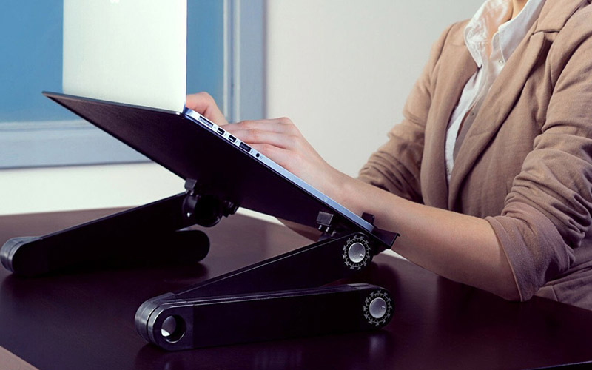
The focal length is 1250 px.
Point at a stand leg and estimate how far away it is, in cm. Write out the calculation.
Pixel: (271, 300)
Edges: (135, 326), (382, 288)
Apparent span = √((382 - 135)² + (326 - 288)²) = 250 px
Real span ≈ 26.5 cm
Depth = focal length · real span / apparent span = 1250 · 26.5 / 250 = 132.5 cm
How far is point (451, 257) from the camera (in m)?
1.563
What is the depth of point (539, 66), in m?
1.876
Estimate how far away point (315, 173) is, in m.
1.466
